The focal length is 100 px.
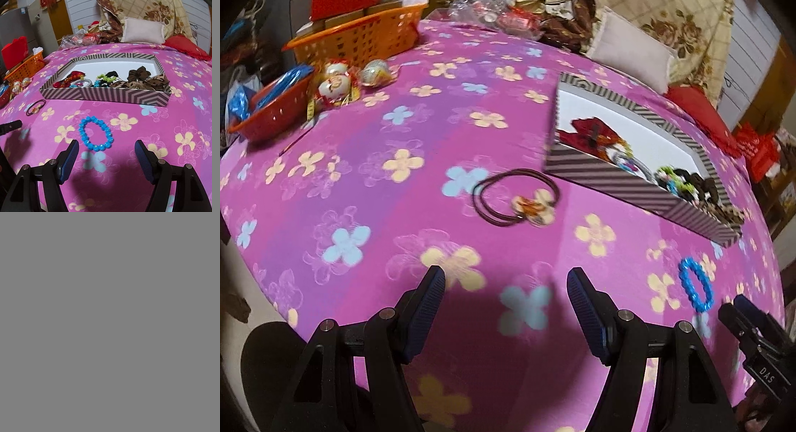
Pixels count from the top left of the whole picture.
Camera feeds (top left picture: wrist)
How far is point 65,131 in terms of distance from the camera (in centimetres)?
17.7

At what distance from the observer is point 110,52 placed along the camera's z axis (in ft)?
1.488

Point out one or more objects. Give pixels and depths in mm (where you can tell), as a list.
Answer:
- striped box [104,96]: 203 mm
- blue bead bracelet [95,133]

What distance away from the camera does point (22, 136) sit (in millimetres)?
183

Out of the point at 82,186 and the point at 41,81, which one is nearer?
the point at 82,186

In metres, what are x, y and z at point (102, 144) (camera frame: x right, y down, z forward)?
(-0.005, 0.057, 0.143)

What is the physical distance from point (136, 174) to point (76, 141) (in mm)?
92

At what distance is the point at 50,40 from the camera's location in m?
1.207

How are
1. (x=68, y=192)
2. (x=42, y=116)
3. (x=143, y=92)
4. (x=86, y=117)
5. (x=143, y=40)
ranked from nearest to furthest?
(x=68, y=192)
(x=143, y=92)
(x=86, y=117)
(x=42, y=116)
(x=143, y=40)

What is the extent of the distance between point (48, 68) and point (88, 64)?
30.9cm

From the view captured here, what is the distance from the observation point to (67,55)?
64.3cm

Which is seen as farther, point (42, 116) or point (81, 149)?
point (42, 116)

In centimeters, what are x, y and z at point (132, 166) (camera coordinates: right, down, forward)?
(3.8, 8.3, 11.7)

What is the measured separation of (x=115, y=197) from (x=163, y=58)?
0.513 meters

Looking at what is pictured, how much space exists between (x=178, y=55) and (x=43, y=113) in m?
0.699

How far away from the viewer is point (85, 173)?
118 millimetres

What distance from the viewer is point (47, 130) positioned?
0.605 ft

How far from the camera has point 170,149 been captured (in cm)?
12.3
